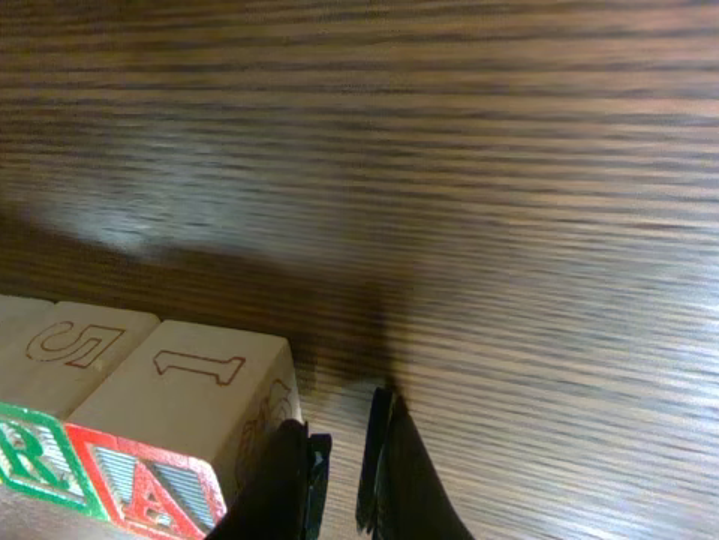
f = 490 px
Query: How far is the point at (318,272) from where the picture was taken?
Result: ~8.7 cm
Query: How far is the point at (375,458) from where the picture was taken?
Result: ~8.0 cm
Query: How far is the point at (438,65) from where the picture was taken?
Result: ~6.5 cm
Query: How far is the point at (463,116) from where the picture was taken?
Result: ~6.8 cm
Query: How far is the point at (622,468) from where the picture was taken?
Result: ~9.0 cm
